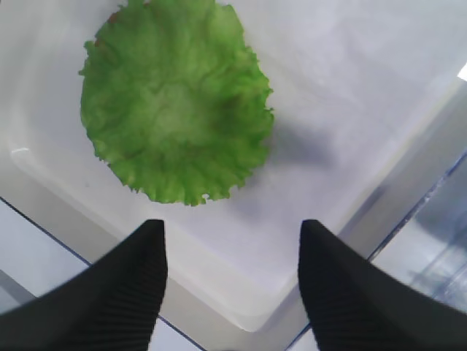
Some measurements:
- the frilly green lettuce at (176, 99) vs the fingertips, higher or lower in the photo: higher
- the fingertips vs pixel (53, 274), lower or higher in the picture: higher
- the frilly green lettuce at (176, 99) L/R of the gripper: left
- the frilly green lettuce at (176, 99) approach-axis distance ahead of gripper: 9 cm
